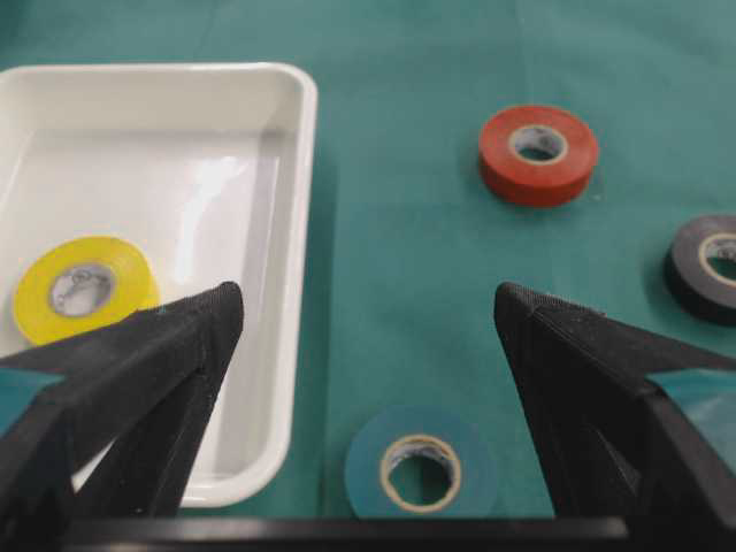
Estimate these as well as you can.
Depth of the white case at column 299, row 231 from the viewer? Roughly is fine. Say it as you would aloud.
Forty-one centimetres.
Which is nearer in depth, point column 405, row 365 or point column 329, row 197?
Point column 405, row 365.
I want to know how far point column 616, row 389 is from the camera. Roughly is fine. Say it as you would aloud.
Ten centimetres.
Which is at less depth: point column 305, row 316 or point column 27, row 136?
Point column 305, row 316.
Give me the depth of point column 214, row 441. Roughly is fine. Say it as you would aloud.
Thirty-eight centimetres.
